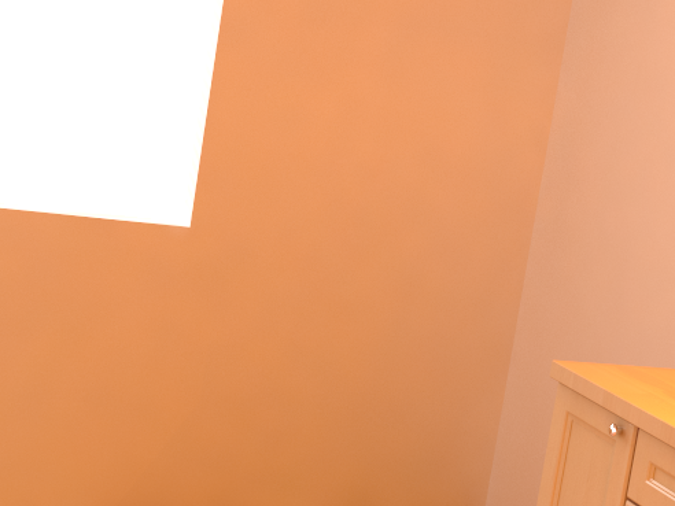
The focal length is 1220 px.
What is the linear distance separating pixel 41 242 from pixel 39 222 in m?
0.06

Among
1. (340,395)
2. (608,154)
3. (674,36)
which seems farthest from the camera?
(340,395)

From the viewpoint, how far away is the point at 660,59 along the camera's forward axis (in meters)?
3.43

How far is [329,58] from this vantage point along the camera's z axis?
143 inches

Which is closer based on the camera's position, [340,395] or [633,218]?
[633,218]

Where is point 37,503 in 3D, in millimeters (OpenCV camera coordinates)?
(-879, 733, 3590)

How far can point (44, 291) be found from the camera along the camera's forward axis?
3.47 m

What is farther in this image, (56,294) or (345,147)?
(345,147)

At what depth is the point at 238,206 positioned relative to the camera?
11.9ft

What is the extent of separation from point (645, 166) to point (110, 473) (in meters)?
1.80

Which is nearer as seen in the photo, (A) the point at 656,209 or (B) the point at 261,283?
(A) the point at 656,209

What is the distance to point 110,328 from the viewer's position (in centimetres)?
356

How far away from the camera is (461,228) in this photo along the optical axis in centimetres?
390

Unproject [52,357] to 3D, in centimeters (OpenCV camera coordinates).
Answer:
(-82, 30, 352)

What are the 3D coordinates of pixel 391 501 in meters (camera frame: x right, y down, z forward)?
(0.17, 0.80, 4.01)

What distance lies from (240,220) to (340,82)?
513 millimetres

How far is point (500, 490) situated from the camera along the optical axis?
406cm

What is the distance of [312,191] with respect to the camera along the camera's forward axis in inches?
145

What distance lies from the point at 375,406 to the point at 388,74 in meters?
1.05

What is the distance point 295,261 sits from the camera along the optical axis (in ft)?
12.2

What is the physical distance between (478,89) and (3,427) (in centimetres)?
176

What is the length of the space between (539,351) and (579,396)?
129cm

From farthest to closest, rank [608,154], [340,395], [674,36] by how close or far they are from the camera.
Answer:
[340,395]
[608,154]
[674,36]
